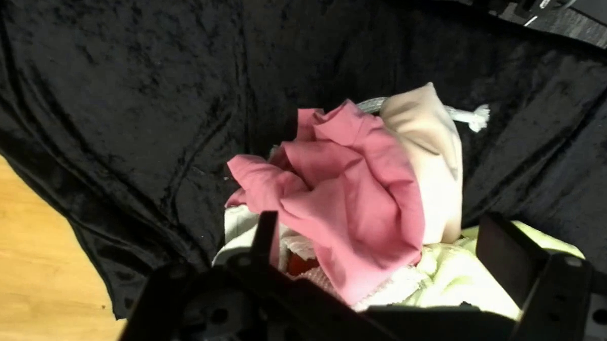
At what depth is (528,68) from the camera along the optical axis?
0.36m

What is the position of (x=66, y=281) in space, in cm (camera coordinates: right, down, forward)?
(-30.0, 14.1, 47.5)

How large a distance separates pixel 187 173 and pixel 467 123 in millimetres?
298

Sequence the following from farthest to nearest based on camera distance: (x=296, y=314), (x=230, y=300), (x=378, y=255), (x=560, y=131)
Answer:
(x=560, y=131) > (x=378, y=255) > (x=230, y=300) > (x=296, y=314)

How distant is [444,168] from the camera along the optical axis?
0.32 metres

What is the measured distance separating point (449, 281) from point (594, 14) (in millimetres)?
324

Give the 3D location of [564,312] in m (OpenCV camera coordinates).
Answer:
(0.060, 0.033, 0.085)

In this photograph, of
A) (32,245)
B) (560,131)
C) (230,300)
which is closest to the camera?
(230,300)

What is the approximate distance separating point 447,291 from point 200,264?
0.28 m

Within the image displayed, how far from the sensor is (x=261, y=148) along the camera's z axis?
385mm

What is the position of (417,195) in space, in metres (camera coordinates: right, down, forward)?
(0.089, 0.019, 0.288)

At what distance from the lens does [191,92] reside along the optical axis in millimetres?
361

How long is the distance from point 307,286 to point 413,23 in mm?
305

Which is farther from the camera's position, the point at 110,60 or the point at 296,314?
the point at 110,60

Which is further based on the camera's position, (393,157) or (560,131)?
(560,131)

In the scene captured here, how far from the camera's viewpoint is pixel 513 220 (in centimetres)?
44.4

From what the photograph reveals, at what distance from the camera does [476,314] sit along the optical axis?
9.4 centimetres

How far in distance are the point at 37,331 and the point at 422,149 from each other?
564 millimetres

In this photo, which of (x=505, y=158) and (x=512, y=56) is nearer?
(x=512, y=56)

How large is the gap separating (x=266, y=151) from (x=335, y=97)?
9.0 cm

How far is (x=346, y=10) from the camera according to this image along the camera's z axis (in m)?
0.33

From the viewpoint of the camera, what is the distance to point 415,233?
28.5 cm

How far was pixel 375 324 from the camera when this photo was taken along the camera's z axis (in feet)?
0.26
